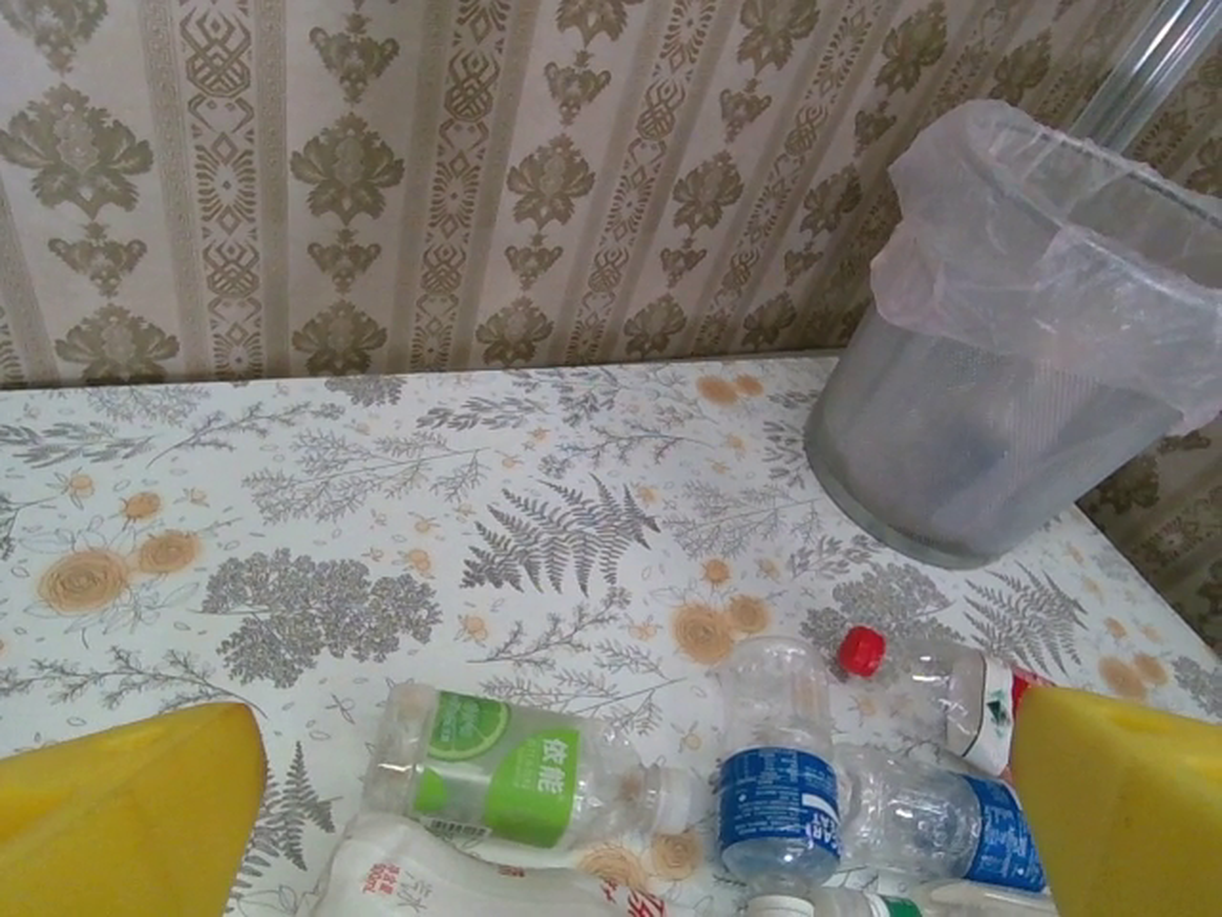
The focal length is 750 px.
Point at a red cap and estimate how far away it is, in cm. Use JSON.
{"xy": [863, 648], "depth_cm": 48.8}
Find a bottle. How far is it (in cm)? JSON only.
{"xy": [464, 765], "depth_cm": 34.3}
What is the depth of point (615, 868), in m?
0.39
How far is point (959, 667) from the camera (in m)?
0.50
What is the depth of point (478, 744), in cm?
35.0
